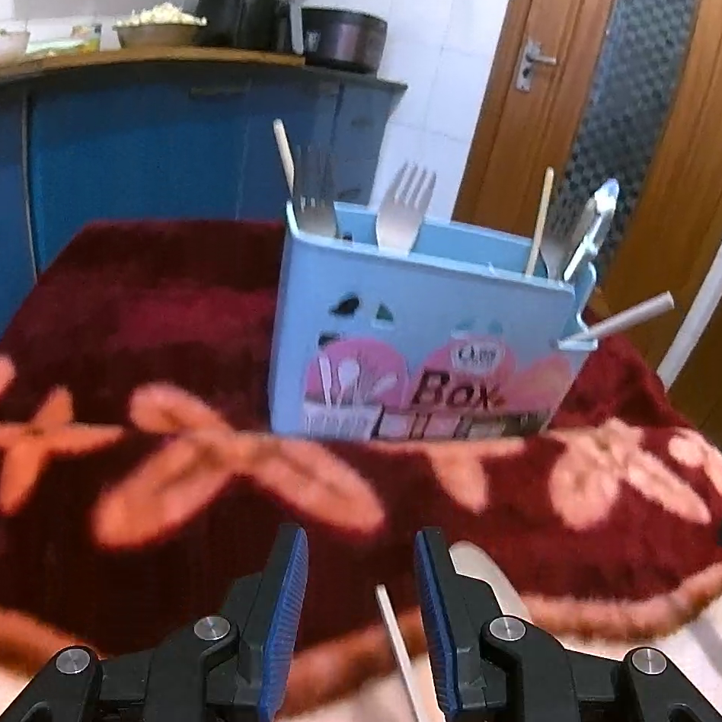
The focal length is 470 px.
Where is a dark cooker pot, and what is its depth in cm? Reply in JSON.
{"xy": [342, 36], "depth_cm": 100.5}
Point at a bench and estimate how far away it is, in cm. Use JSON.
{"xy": [163, 321], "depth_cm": 31.1}
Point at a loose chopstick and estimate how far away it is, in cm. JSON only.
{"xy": [413, 694], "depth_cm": 15.8}
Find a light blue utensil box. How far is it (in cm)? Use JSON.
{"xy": [420, 346], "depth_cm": 22.7}
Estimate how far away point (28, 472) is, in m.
0.193
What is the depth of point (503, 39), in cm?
103.5
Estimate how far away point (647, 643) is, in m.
0.186
